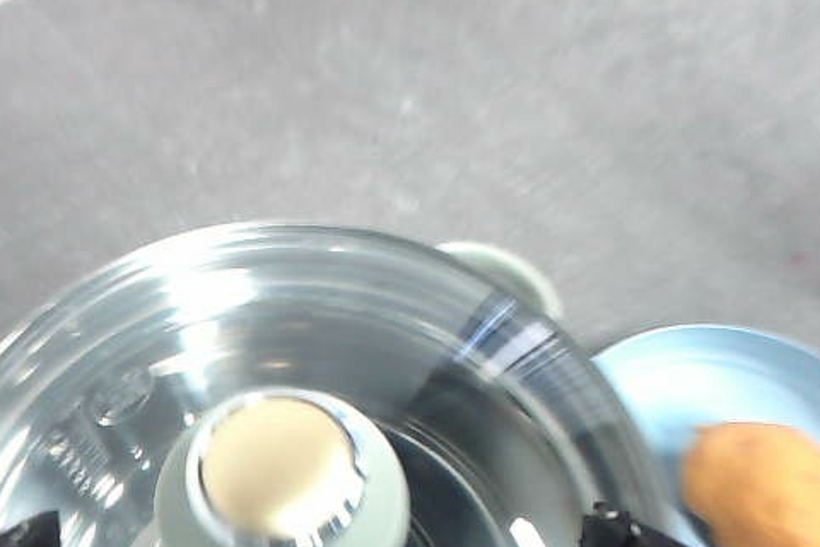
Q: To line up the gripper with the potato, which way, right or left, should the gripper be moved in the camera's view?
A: Right.
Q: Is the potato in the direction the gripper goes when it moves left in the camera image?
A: No.
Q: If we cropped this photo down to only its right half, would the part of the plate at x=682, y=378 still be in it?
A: Yes.
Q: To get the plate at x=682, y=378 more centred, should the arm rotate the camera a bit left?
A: No.
